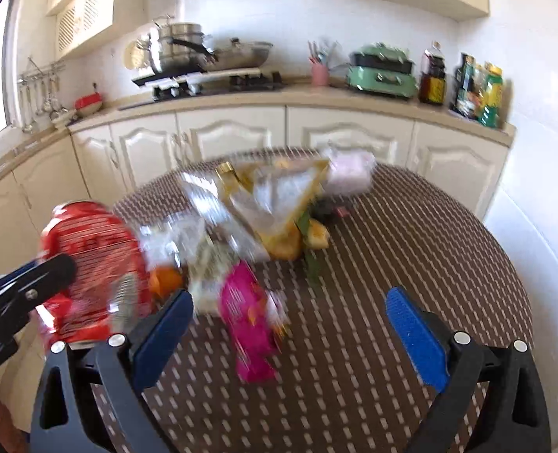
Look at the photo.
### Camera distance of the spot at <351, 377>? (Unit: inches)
5.2 in

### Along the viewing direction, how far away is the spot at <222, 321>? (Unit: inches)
6.8 in

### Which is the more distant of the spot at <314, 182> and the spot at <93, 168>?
The spot at <93, 168>

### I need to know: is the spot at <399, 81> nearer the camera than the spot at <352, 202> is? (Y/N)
N

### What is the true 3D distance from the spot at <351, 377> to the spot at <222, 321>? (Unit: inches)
4.0 in

